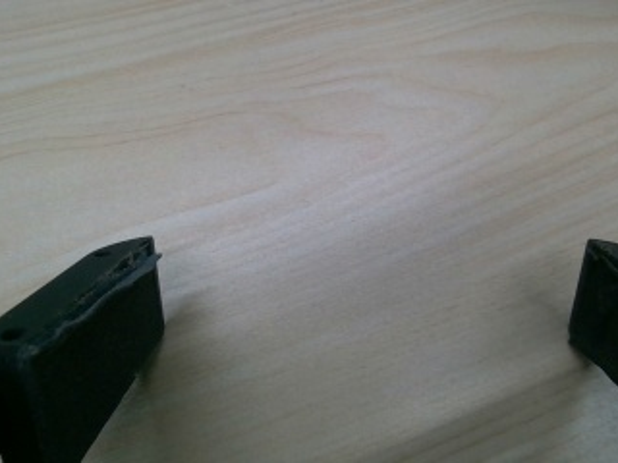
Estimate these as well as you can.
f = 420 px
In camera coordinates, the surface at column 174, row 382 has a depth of 9.3 cm.
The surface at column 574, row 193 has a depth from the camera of 10.8 cm.
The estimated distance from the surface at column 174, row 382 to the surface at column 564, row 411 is 8.4 cm.
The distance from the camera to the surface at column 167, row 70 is 13.6 cm.
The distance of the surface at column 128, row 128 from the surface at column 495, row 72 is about 11.3 cm.
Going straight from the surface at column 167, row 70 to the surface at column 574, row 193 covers 12.6 cm.
